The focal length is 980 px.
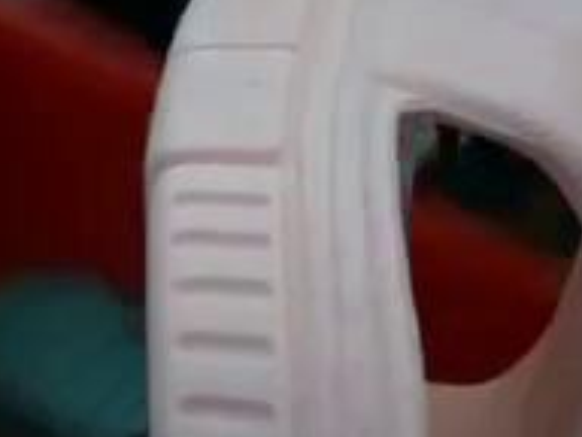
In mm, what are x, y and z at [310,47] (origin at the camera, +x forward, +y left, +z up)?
(93, -1, 15)

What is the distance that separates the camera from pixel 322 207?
83 mm

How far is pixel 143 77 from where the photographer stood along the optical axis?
0.537 meters

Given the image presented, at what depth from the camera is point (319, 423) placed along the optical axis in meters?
0.074

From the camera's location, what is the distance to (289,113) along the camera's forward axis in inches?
3.43

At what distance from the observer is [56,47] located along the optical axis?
0.535m

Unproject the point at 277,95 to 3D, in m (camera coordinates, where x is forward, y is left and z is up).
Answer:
(0.088, 0.002, 0.011)

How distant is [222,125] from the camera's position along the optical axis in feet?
0.281

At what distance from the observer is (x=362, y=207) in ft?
0.277

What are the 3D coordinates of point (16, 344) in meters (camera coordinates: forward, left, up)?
(0.507, 0.147, -0.066)

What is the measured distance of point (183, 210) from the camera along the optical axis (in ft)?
0.267

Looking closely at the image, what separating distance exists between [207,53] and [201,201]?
0.64 inches

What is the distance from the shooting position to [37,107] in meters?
0.550

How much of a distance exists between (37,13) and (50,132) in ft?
0.217
